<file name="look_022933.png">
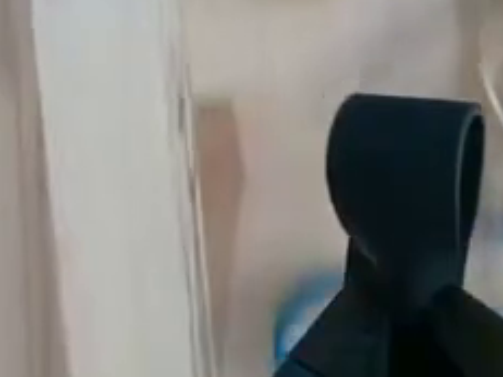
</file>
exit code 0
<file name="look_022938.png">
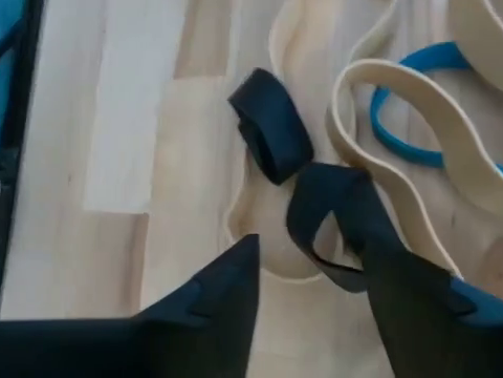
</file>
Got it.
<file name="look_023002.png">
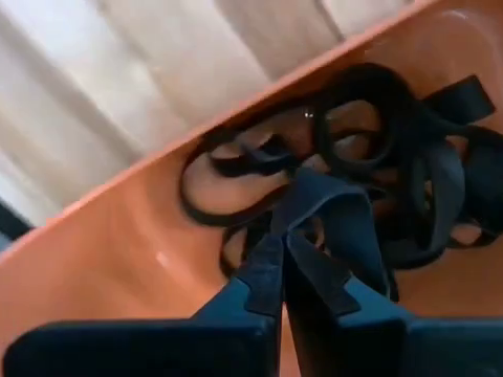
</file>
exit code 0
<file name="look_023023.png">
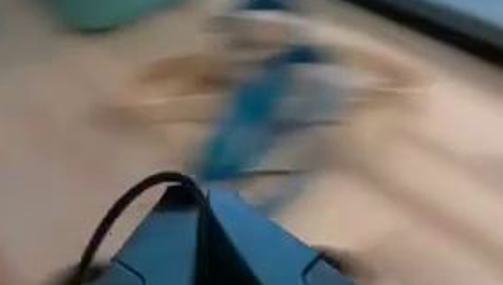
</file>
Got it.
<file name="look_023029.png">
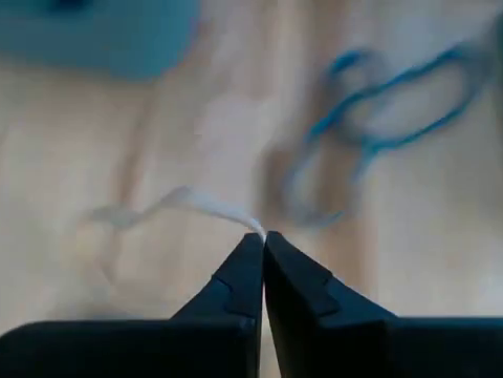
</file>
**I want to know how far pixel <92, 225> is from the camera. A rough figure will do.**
0.23 metres

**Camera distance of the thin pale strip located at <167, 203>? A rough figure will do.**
0.24 metres

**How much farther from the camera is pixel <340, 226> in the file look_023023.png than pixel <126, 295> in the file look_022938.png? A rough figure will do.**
0.14 metres

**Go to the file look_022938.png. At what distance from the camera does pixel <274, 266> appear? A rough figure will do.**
0.14 metres

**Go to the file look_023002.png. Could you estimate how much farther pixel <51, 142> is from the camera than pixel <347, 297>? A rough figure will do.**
0.14 metres

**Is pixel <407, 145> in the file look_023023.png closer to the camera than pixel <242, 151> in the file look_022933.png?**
No

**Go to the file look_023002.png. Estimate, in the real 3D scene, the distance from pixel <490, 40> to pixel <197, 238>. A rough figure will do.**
0.20 metres

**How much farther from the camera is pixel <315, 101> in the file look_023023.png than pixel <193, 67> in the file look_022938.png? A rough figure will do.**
0.21 metres

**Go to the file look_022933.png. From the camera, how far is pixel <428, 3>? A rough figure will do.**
0.20 metres

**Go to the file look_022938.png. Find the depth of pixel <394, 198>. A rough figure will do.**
0.12 metres

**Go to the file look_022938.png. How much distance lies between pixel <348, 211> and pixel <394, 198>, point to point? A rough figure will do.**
0.02 metres

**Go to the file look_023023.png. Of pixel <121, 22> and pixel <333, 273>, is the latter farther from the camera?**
No

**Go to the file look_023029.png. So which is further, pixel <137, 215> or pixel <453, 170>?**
Pixel <453, 170>

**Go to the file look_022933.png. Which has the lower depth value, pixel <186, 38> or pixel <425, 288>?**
Pixel <425, 288>

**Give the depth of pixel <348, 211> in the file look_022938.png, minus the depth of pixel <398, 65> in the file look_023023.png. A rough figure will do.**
-0.28 metres

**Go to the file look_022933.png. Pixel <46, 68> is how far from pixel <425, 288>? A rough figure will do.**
0.15 metres

